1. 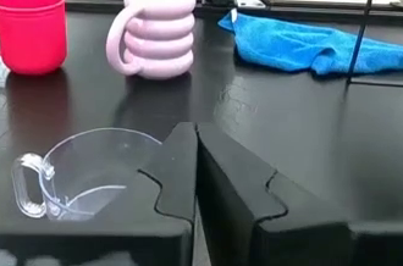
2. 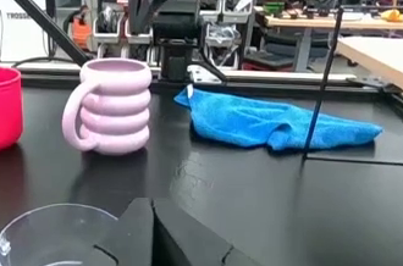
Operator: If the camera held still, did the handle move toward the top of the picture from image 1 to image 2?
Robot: No.
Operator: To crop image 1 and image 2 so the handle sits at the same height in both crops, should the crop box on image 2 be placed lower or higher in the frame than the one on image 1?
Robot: Lower.
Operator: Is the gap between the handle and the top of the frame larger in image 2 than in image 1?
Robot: Yes.
